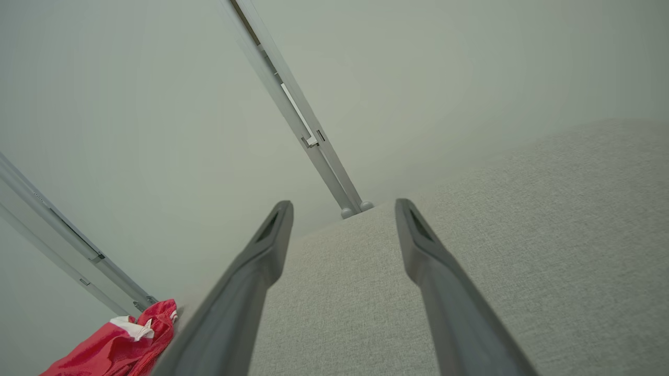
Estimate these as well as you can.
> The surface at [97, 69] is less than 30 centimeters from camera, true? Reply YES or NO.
NO
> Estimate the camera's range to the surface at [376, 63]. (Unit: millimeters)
The depth is 638 millimeters.
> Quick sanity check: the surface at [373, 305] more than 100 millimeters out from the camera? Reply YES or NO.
YES
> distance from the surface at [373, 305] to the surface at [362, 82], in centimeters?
About 54.6 centimeters apart.
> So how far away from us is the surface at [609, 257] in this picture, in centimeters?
Roughly 21.5 centimeters.
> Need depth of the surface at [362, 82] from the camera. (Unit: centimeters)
It's 66.0 centimeters away.
